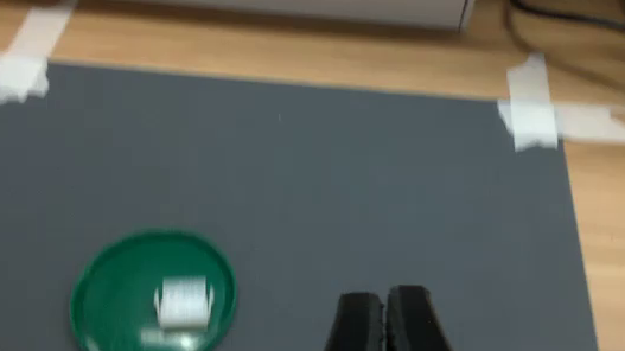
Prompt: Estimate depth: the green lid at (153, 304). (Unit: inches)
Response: ~15.6 in

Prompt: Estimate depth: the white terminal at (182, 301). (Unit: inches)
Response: ~15.5 in

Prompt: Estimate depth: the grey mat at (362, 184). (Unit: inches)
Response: ~18.1 in

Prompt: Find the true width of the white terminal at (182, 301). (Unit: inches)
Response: ~1.2 in

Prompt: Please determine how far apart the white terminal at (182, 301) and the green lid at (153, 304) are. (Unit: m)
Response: ~0.016 m

